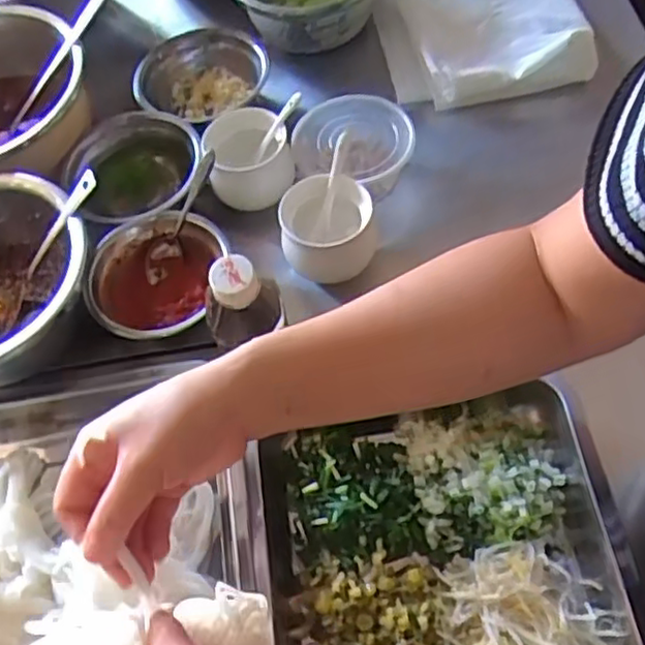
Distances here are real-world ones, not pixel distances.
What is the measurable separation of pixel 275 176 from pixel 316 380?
0.345 m

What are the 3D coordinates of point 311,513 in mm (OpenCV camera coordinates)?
(-8, 148, 532)

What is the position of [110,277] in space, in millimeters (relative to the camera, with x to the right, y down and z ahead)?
(-203, -43, 658)

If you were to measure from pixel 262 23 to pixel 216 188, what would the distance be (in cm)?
24.8

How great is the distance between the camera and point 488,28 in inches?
32.31

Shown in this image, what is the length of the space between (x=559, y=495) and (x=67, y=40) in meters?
0.662

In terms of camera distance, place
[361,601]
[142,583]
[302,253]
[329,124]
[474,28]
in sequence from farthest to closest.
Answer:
[474,28]
[329,124]
[302,253]
[361,601]
[142,583]

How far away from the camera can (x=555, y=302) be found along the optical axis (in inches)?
15.53

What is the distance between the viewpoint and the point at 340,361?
38.3 centimetres

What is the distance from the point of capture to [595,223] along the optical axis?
13.47 inches

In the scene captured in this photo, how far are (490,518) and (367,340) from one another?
0.220 metres

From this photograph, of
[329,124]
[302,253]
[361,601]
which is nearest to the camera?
[361,601]

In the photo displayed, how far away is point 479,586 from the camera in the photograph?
502 mm

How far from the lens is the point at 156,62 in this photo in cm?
79.2

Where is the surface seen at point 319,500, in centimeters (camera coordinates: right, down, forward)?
(-0.2, 13.9, 53.7)

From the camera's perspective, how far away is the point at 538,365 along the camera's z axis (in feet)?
1.354

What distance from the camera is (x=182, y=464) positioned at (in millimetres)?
356

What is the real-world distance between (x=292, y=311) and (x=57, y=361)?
0.791ft

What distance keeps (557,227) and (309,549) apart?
0.993ft

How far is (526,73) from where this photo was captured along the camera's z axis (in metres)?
0.755

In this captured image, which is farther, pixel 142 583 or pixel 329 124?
pixel 329 124

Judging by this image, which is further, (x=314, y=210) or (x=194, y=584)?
(x=314, y=210)

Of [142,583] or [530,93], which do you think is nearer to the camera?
[142,583]
